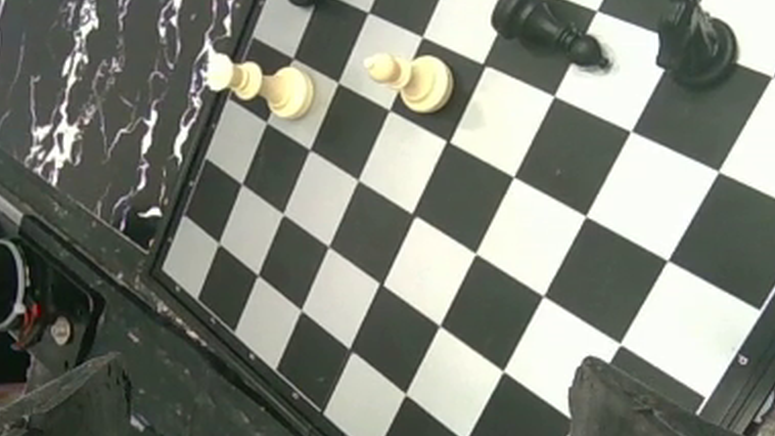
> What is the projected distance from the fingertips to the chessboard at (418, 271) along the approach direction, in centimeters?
14.9 cm.
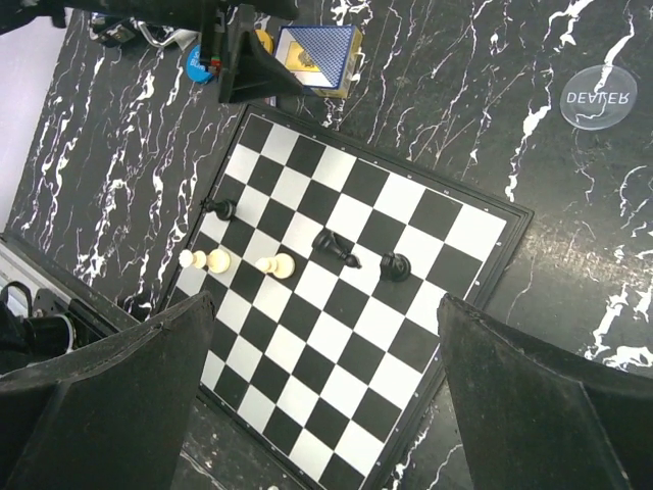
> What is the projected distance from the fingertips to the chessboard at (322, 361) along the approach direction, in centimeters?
8.1 cm.
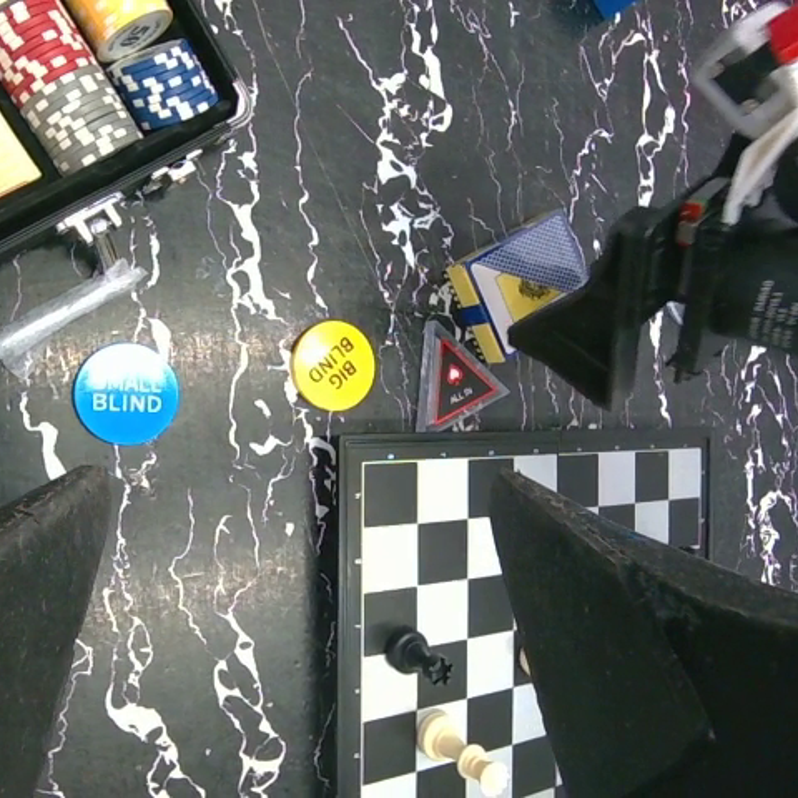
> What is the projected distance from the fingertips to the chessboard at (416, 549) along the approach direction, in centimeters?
9.2 cm.
